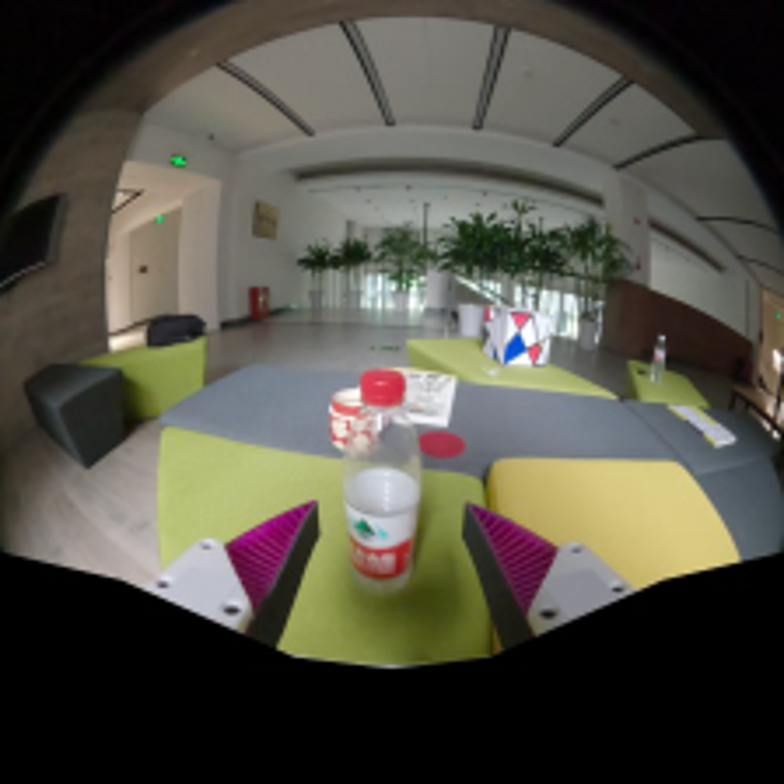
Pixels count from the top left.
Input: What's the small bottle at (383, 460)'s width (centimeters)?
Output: 5.7 cm
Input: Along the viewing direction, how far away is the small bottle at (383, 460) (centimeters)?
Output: 21.7 cm
